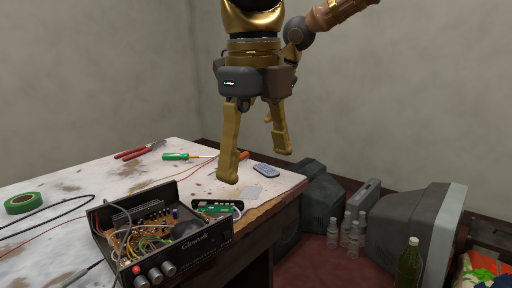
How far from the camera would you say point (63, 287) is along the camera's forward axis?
0.38 metres

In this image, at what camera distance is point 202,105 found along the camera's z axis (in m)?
3.00

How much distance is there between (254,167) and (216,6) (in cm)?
219.7

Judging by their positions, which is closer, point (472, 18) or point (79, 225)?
point (79, 225)

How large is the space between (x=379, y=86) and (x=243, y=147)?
1.38 m

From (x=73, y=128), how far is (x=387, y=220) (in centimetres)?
221.3

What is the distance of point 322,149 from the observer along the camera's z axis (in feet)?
7.19

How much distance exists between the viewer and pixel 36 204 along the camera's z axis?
590 mm

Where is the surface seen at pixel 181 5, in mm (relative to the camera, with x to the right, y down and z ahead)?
(-694, -1289, 2651)

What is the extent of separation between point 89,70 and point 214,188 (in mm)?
2031

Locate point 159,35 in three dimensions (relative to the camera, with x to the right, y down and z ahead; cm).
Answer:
(-86.2, -96.9, 254.3)

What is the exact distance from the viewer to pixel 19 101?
188.7 cm

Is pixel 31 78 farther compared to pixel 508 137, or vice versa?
pixel 31 78

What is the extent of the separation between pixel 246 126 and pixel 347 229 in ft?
4.69

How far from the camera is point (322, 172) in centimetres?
178.4

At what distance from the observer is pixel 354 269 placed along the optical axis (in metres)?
1.40

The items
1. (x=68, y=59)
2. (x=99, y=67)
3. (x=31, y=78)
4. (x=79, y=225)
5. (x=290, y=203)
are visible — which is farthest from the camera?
(x=99, y=67)

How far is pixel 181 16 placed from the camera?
2.67 metres

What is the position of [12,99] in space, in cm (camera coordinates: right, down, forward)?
(-158.8, -29.0, 185.8)

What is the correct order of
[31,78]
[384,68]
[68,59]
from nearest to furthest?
[384,68] → [31,78] → [68,59]

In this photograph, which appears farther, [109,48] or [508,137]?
[109,48]

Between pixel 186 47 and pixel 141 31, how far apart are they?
0.47m

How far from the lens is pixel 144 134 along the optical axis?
2614mm
